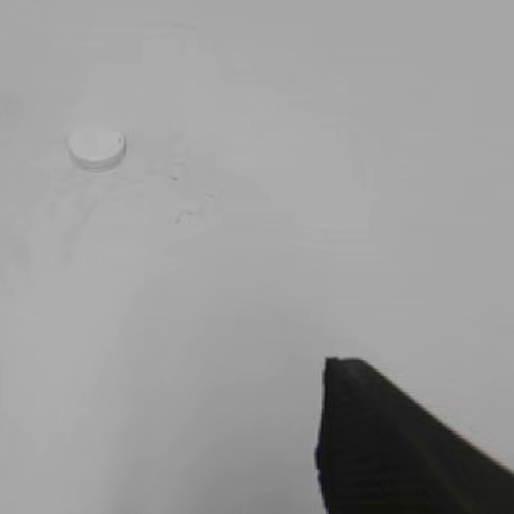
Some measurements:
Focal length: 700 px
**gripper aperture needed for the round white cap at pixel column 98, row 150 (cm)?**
approximately 3.9 cm

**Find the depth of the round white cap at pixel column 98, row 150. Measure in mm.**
approximately 492 mm

